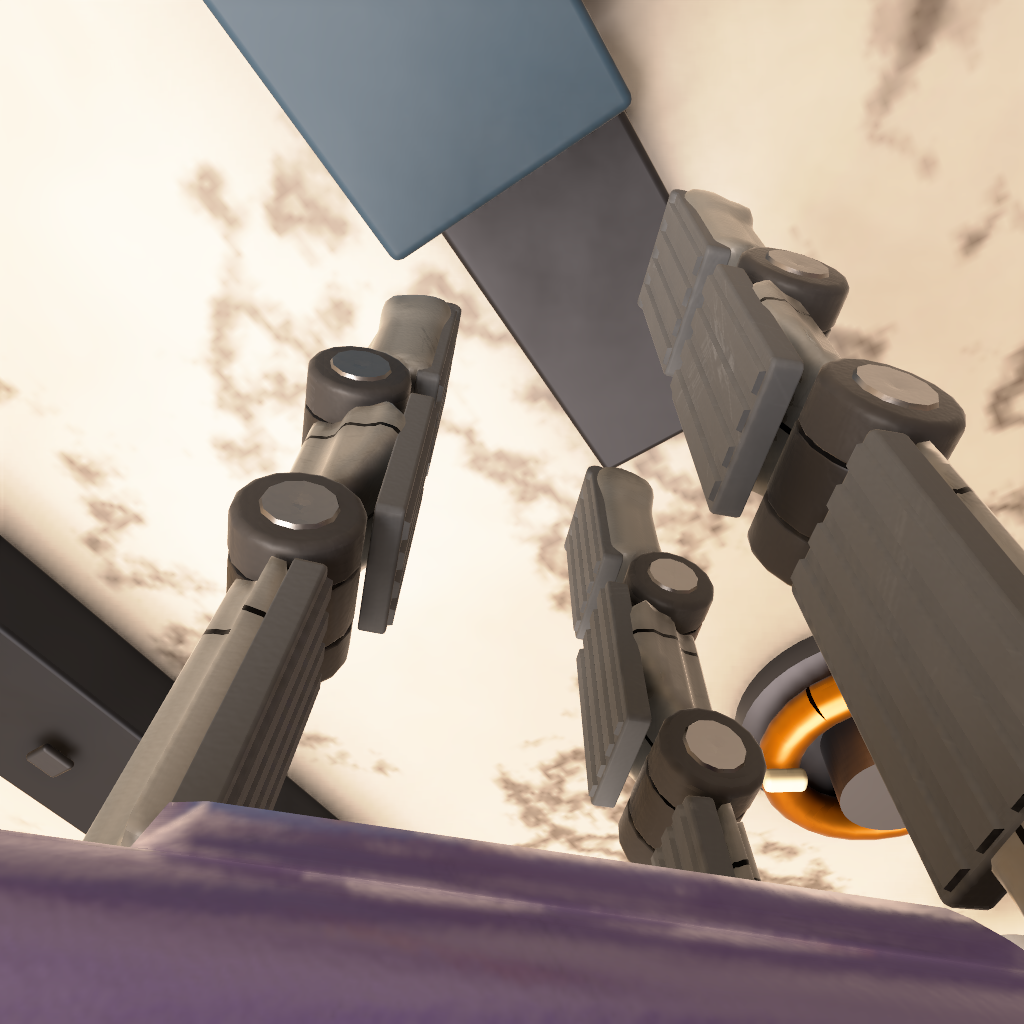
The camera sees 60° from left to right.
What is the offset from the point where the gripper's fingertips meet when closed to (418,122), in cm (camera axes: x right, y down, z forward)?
(-2.0, -5.7, 1.5)

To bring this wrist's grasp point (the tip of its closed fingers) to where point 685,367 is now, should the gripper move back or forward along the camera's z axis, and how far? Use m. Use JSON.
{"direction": "back", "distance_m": 0.028}

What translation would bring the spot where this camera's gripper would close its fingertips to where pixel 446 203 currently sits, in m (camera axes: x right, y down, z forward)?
(-0.016, -0.045, 0.023)

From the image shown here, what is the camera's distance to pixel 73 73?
19.8 cm

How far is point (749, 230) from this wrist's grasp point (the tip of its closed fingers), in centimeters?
4.5

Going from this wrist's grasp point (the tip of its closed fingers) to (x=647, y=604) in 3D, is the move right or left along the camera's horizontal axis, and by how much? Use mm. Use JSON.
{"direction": "right", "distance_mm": 18}

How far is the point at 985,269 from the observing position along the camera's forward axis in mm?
221

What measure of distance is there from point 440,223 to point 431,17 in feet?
0.115

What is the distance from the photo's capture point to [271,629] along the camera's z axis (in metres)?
0.082

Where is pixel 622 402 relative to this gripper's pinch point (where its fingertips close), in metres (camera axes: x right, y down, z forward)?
(0.026, -0.015, 0.088)

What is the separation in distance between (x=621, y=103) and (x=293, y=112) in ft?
0.196

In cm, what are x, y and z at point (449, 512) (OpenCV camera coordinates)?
(-1.9, 0.0, 26.4)

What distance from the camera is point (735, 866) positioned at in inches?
4.10

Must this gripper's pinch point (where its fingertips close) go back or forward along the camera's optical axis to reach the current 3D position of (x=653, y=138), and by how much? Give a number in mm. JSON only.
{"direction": "forward", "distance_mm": 58}

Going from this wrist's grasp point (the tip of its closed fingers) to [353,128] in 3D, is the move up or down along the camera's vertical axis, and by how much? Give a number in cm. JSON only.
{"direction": "up", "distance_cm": 5.6}

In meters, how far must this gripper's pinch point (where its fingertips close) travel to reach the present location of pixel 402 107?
0.065

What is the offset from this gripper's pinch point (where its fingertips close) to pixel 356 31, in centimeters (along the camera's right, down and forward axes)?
(-3.0, -6.9, 0.7)

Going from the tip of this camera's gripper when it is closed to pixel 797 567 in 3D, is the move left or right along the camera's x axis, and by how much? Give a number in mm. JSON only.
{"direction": "right", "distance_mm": 26}

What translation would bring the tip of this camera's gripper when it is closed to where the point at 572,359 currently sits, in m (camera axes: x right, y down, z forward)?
(0.012, -0.025, 0.081)
